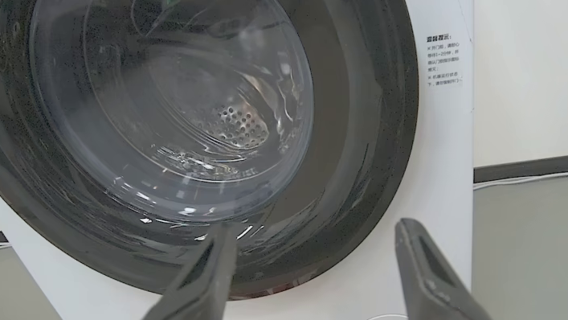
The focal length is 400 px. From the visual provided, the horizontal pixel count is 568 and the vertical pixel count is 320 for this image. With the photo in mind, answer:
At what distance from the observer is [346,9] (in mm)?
294

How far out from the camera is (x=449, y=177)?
37.2cm

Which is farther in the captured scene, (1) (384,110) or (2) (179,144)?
(2) (179,144)

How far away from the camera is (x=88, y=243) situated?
1.603ft

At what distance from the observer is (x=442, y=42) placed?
12.32 inches

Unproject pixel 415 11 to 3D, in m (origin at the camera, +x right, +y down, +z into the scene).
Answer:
(0.105, -0.118, 0.305)

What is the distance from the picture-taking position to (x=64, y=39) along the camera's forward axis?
1.418 ft

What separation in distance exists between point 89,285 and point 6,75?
11.76 inches

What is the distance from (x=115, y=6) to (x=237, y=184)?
22.8 centimetres

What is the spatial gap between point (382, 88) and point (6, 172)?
1.410 ft

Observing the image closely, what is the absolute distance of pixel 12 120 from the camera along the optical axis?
0.45 m

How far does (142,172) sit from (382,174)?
0.980 ft

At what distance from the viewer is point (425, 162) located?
36.9cm

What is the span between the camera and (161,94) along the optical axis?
18.39 inches

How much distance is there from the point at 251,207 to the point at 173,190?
0.368ft

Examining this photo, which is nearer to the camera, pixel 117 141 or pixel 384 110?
pixel 384 110

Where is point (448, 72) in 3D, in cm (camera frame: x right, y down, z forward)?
(14.0, -7.4, 32.3)

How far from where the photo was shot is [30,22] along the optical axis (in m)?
0.41

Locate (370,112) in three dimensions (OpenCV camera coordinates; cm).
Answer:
(7.5, -4.0, 33.3)

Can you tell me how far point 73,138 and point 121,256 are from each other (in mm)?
154
